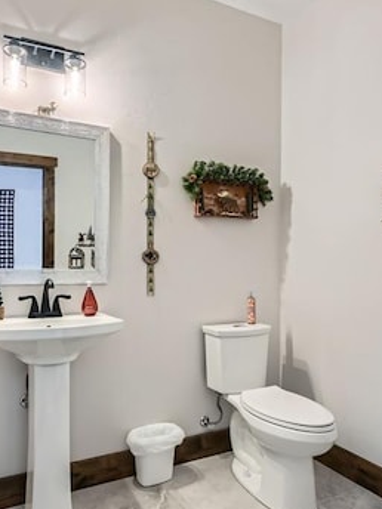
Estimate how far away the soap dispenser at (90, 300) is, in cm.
210.5
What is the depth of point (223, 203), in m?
2.508
